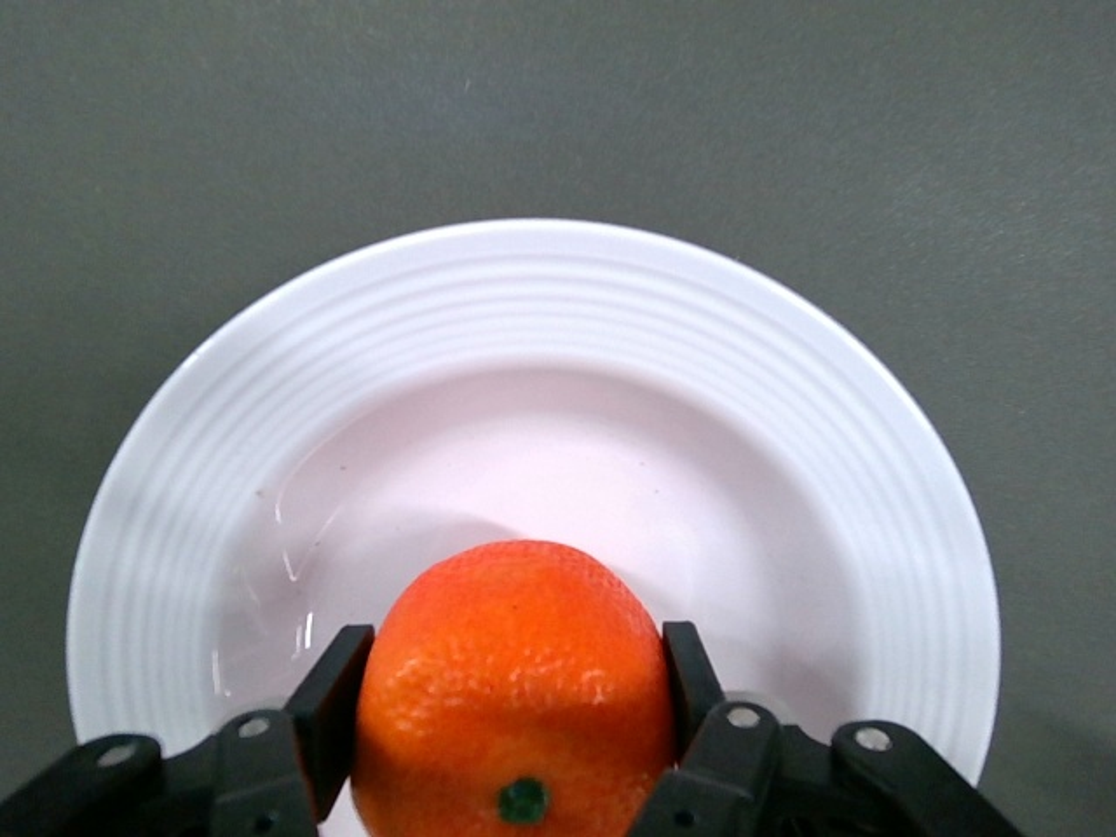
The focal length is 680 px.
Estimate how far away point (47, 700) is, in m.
0.195
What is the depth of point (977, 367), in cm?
17.8
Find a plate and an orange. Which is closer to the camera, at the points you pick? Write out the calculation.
Plate: at (176, 506), depth: about 15.2 cm
Orange: at (517, 684), depth: about 11.6 cm
Comparison: 11.6 < 15.2
Closer: orange
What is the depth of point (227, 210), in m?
0.171
